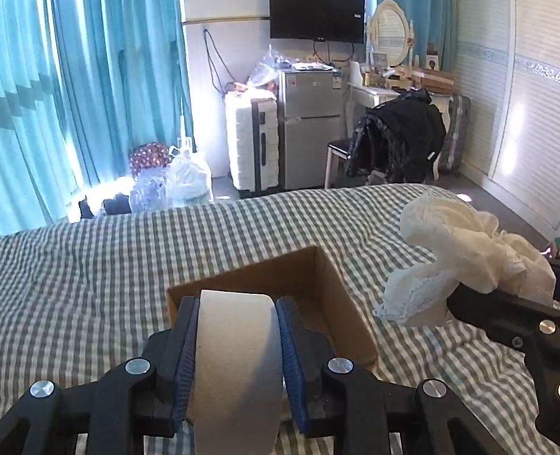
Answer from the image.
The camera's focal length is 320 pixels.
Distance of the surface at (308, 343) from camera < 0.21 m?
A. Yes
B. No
A
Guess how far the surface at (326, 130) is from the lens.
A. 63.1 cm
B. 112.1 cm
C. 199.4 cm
C
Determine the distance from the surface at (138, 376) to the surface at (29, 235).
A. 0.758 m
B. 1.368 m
A
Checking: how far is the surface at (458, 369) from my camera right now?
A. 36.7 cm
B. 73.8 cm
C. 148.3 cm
A
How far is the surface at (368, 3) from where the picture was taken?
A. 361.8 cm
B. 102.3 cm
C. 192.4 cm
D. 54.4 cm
C
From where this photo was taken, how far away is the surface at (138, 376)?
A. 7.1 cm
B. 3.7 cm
A
